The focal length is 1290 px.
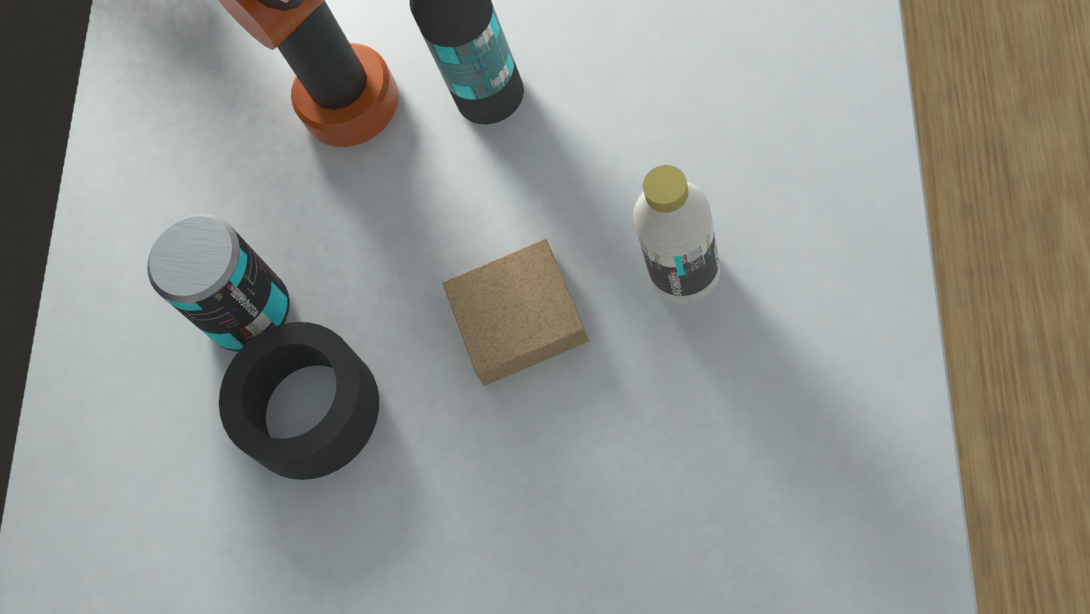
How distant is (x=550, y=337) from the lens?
976mm

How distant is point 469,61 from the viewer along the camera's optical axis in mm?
1007

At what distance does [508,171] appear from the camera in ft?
3.51

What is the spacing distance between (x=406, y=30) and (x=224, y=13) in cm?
18.3

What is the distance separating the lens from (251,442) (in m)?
0.96

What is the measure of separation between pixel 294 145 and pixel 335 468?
0.30 metres

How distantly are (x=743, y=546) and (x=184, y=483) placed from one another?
1.440 feet

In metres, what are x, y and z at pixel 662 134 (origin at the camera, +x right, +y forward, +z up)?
(0.096, 1.055, 0.141)

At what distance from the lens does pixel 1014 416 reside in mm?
1766

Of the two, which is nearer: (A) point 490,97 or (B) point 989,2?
(A) point 490,97

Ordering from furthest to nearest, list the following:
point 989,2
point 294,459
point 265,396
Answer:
point 989,2, point 265,396, point 294,459

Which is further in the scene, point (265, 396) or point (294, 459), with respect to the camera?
point (265, 396)

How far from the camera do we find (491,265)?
101.0 centimetres

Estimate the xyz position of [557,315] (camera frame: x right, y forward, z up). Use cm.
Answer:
(1.0, 98.2, -0.7)

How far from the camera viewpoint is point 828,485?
3.008 ft

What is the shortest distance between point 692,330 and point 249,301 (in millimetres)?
341

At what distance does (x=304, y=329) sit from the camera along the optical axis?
99.4cm
